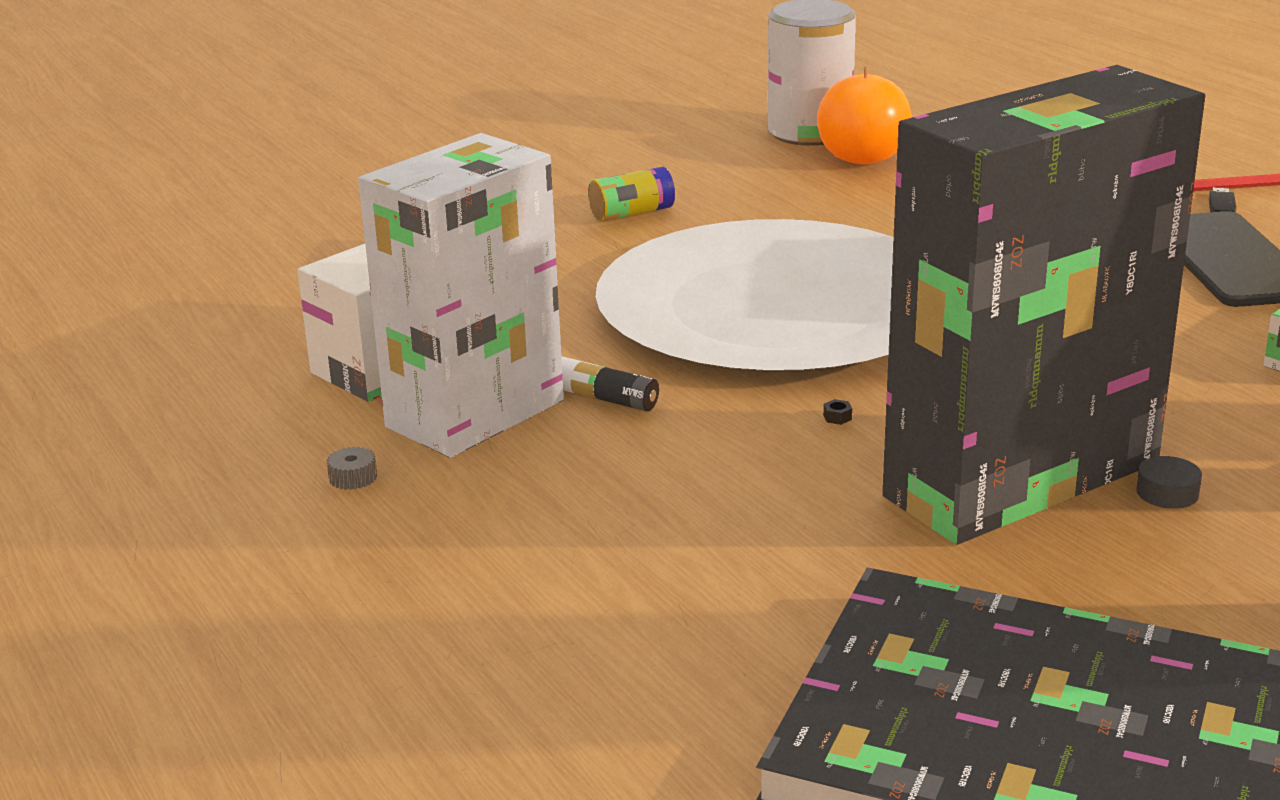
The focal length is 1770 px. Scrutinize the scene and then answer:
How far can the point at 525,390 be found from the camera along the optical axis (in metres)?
1.099

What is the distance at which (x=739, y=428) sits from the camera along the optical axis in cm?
109.1

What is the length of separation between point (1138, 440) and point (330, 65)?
1025 mm

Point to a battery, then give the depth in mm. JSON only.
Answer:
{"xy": [631, 194], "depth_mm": 1380}

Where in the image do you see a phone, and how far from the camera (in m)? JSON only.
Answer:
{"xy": [1233, 259], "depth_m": 1.275}

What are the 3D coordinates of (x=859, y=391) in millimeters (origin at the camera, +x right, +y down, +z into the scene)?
(140, -5, 1130)

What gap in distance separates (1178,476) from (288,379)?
22.15 inches

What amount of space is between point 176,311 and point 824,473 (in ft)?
1.654

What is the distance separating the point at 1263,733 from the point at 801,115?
83.6cm

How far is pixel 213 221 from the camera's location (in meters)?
1.415

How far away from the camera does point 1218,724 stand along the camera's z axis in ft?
2.613

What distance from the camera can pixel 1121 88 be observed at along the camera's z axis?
3.098ft

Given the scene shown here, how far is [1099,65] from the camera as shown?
170.6cm

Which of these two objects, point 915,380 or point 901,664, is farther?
point 915,380

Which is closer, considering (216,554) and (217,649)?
(217,649)

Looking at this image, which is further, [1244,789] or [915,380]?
[915,380]

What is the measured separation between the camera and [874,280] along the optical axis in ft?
4.154

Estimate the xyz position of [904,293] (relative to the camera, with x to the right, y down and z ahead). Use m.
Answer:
(0.141, -0.057, 0.945)

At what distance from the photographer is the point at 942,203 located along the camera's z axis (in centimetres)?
89.8
